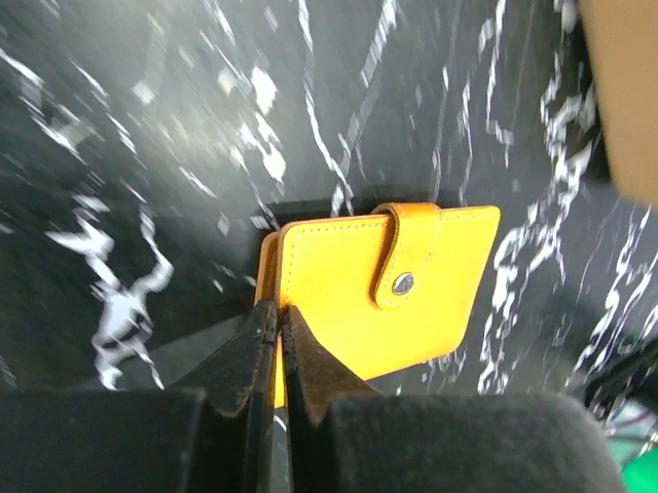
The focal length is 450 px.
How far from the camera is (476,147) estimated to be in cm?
18.3

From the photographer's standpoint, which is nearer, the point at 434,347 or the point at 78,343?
the point at 78,343

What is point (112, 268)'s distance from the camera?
0.12 metres

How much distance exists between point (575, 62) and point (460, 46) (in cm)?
7.0

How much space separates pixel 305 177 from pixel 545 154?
5.06 inches

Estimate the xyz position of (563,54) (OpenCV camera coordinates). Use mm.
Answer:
(93, -76, 186)

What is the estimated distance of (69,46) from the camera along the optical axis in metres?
0.09

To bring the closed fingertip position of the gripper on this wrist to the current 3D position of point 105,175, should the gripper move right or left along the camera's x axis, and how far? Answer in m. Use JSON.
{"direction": "left", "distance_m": 0.038}

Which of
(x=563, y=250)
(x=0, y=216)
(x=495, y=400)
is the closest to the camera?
(x=495, y=400)

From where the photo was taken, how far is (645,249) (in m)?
0.35

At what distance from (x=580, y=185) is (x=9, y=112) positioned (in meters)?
0.25

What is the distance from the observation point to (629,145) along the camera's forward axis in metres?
0.21

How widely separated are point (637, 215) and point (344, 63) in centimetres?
26.6

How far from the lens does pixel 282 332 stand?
116 millimetres

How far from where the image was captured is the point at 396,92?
147 millimetres

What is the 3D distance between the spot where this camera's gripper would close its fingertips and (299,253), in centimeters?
2.1

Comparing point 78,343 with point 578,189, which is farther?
point 578,189

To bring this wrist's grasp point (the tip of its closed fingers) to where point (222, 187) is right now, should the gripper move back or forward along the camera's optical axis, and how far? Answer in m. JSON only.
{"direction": "back", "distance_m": 0.022}

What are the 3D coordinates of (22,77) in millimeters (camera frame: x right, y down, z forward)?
(-65, -36, 87)

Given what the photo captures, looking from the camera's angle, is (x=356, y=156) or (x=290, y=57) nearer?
(x=290, y=57)

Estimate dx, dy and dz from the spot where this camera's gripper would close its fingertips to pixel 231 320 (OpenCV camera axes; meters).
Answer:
(-0.017, 0.007, 0.004)

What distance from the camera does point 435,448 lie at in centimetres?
3.1

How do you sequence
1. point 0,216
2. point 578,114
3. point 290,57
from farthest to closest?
point 578,114 → point 290,57 → point 0,216

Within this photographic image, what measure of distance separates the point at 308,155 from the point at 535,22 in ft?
0.33

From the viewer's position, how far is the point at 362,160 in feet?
0.50

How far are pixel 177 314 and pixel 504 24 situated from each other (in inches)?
5.84

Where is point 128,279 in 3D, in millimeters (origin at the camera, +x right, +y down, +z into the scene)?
(-58, 10, 123)
